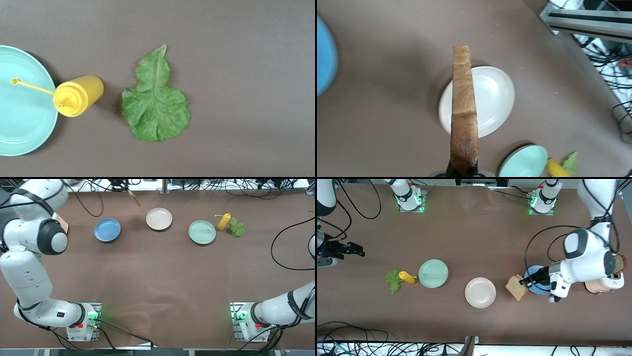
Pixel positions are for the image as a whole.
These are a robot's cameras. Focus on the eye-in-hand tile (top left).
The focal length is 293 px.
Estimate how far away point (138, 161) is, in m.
0.55
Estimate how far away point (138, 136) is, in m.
0.54
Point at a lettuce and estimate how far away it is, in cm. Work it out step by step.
Pixel: (155, 105)
Edge pixels: (138, 64), (166, 138)
Size in pixels = sqrt((166 - 138)^2 + (138 - 64)^2) = 79 px
True size ≈ 14.4 cm
Distance = focal length * true size / size in pixels = 293 * 14.4 / 79 = 53.4 cm
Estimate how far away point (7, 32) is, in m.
0.52
